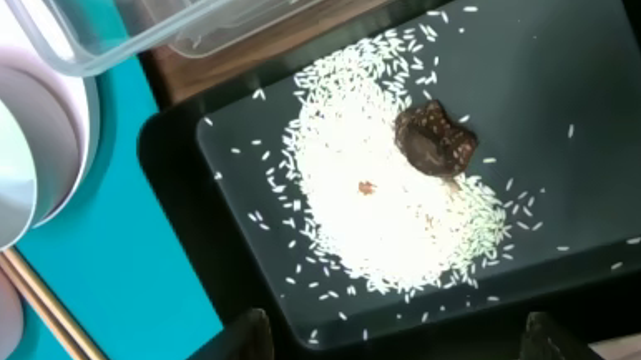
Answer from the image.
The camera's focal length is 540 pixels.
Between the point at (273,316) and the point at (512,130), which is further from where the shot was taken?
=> point at (273,316)
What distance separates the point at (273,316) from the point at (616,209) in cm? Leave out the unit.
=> 21.6
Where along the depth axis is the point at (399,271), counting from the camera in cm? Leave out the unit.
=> 31.7
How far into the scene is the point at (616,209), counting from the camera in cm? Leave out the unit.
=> 26.1
